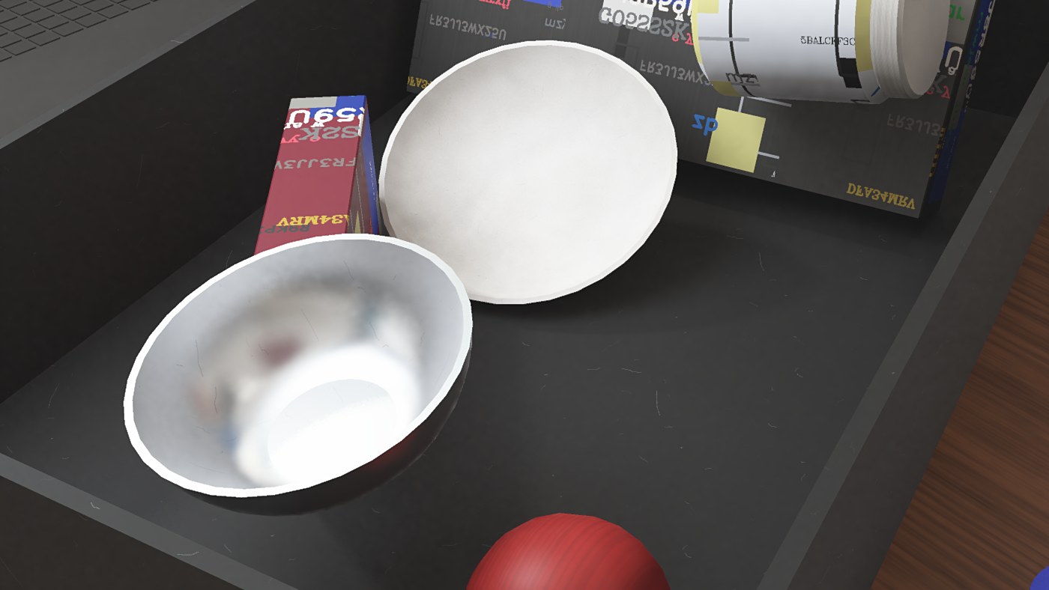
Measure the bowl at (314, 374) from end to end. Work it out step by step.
True size ≈ 12.5 cm
Opposite edges: (130, 439), (472, 319)
Apparent size = √((472 − 130)² + (439 − 319)²) = 362 px
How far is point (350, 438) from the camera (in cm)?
49.3
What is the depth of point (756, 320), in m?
0.65
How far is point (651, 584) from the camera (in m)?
0.44
